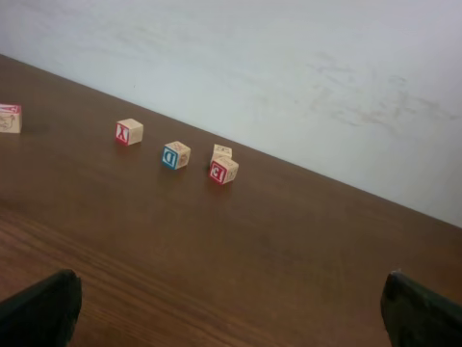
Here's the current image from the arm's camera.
**Question:** Distance from the end of the fingers to the block at [176, 154], please.
A: 20 centimetres
B: 39 centimetres
**Answer:** B

**Question:** fingers to the red-faced cube at [223, 169] how far
A: 118 centimetres
B: 67 centimetres
C: 38 centimetres
**Answer:** C

